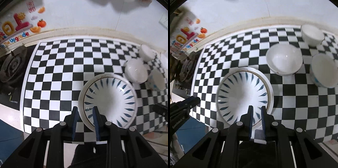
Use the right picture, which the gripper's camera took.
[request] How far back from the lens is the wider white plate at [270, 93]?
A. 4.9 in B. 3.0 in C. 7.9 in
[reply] C. 7.9 in
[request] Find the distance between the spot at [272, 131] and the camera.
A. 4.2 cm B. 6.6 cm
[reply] B. 6.6 cm
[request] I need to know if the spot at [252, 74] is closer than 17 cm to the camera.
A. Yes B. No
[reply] B. No
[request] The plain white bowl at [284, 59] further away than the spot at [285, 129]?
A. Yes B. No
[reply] A. Yes
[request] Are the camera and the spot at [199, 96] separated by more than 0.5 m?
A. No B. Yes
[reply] A. No
